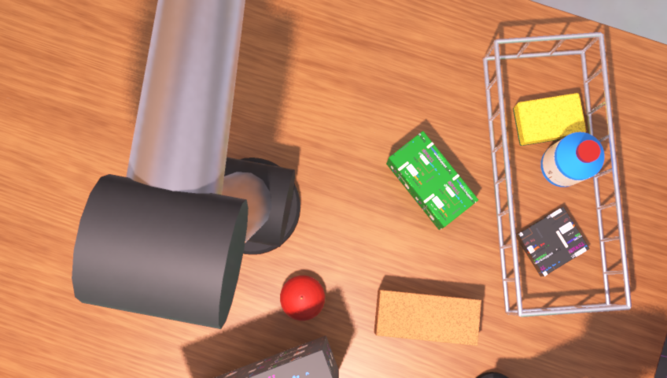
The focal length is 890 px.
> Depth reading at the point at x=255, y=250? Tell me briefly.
Depth: 4.3 feet.
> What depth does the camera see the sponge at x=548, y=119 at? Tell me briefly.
Roughly 4.3 feet from the viewpoint.
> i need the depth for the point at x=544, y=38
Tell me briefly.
Estimated at 4.1 feet.
